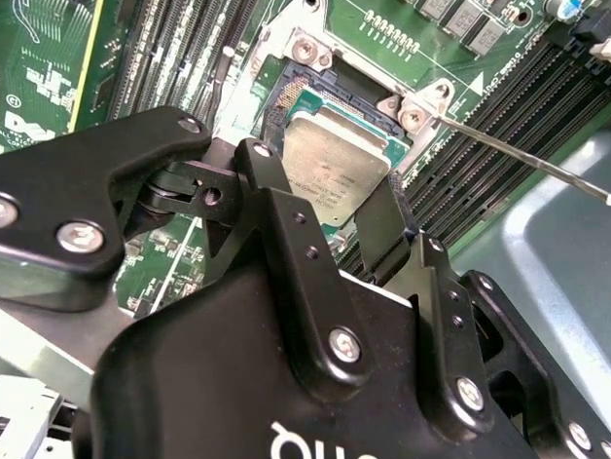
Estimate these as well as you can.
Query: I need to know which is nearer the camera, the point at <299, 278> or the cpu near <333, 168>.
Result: the point at <299, 278>
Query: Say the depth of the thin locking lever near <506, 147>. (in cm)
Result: approx. 11 cm
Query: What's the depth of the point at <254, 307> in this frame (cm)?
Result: approx. 7 cm
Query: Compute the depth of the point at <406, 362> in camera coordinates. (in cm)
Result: approx. 8 cm
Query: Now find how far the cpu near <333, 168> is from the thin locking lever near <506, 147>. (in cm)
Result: approx. 6 cm
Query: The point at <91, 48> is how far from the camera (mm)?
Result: approx. 105 mm
